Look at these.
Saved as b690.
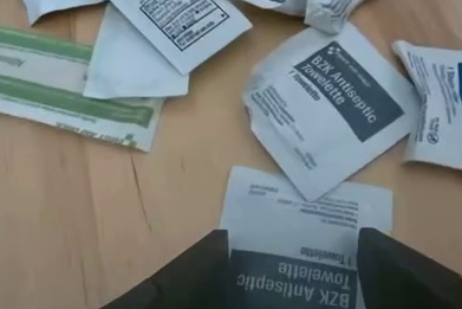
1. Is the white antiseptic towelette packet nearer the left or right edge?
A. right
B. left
A. right
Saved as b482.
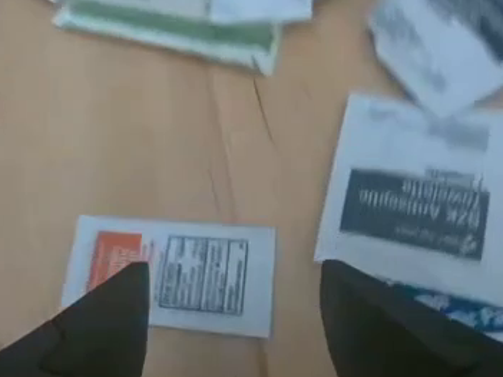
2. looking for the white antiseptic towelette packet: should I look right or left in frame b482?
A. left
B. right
B. right
